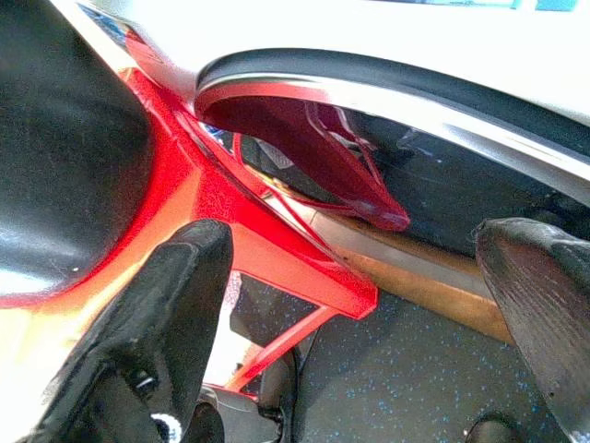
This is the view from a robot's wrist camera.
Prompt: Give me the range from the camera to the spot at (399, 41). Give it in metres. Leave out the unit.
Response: 0.147

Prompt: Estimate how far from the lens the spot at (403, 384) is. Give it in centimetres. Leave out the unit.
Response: 63.7

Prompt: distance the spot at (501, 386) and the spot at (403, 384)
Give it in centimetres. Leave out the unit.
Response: 15.0

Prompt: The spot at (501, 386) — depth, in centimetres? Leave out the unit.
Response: 58.2

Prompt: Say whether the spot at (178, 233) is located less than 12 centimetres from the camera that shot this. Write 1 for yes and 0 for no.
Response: 1

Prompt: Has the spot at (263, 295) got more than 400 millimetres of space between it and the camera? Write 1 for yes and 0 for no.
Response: 1

